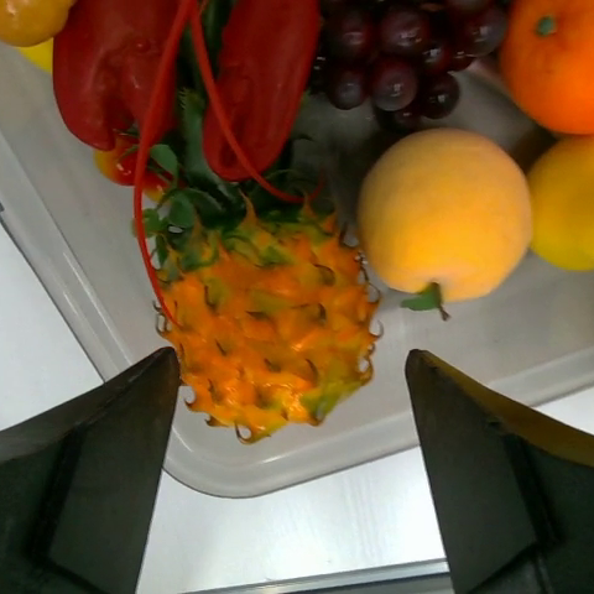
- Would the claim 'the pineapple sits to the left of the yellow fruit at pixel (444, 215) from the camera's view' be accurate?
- Yes
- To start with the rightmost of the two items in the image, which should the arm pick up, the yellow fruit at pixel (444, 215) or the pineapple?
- The yellow fruit
